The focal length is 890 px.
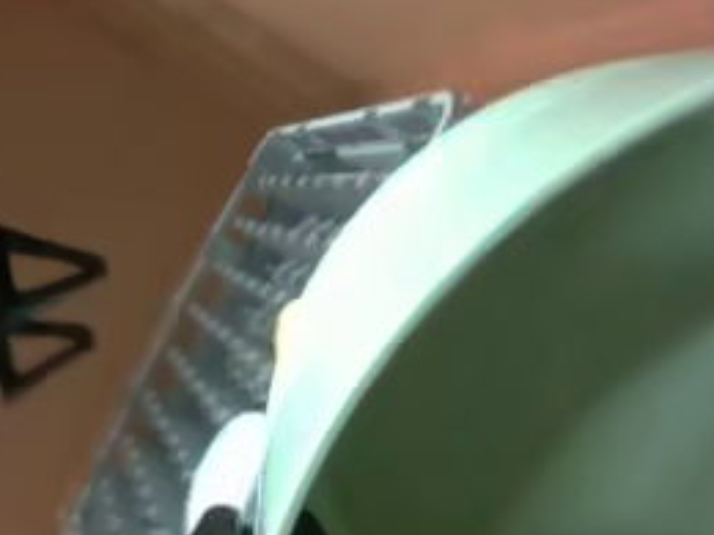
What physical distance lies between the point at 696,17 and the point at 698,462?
1.535ft

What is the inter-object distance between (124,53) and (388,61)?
34.7 centimetres

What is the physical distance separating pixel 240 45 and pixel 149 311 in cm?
35.8

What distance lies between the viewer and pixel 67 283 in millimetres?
532

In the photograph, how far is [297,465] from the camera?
0.08m

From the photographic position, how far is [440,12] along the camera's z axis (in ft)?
2.61

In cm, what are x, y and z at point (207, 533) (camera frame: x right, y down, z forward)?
(-1.4, 2.5, 8.5)

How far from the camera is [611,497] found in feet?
0.50

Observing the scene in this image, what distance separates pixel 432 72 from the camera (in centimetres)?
91.9

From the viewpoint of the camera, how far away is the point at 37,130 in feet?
3.51

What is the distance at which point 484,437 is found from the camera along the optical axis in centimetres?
14.2

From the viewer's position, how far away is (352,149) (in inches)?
31.28

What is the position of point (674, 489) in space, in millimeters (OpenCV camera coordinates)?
(50, 35, 151)

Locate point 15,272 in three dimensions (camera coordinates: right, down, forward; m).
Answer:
(-0.215, 0.004, 0.540)

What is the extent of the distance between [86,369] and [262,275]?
340mm

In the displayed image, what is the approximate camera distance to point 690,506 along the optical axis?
5.96 inches

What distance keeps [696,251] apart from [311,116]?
1.07 m
